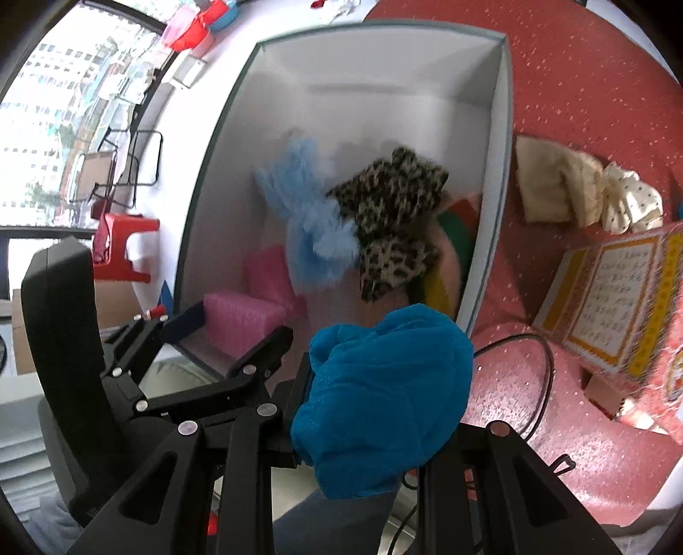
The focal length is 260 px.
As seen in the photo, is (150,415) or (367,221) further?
(367,221)

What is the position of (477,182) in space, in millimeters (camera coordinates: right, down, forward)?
(106, -87, 177)

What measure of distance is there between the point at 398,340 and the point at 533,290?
0.170 metres

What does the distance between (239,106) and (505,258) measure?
0.241 meters

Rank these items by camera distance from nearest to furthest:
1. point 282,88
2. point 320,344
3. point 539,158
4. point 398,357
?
point 398,357, point 320,344, point 539,158, point 282,88

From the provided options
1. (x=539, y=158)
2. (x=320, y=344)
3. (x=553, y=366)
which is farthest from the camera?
(x=553, y=366)

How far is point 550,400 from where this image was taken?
164 mm

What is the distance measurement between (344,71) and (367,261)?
0.557 ft

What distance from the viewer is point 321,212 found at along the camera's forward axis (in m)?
0.188

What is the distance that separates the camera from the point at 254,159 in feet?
0.652

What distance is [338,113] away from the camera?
213 millimetres

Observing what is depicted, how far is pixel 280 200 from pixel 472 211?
14.2 centimetres

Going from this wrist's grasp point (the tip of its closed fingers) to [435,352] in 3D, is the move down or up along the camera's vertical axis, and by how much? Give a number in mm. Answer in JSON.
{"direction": "up", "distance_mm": 20}

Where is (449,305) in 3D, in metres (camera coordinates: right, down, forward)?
(0.062, 0.008, 0.147)

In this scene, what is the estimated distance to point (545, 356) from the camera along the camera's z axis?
0.167 metres

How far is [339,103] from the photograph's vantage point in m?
0.211

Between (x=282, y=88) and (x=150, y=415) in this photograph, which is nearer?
(x=150, y=415)

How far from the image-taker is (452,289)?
0.482ft

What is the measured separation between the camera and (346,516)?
0.234 metres

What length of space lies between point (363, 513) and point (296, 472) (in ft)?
0.731

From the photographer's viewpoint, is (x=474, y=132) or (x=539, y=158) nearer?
(x=539, y=158)

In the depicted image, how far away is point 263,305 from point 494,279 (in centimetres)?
17.1

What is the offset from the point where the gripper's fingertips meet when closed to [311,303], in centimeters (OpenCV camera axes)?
(-3.1, -2.6, 10.4)

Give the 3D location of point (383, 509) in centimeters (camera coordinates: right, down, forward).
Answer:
(5.4, 30.2, 27.1)

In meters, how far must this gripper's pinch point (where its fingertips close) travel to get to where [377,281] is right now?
0.055

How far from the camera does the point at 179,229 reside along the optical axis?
112.6 centimetres

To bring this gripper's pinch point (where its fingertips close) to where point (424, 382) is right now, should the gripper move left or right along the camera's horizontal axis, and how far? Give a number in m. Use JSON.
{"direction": "right", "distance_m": 0.020}
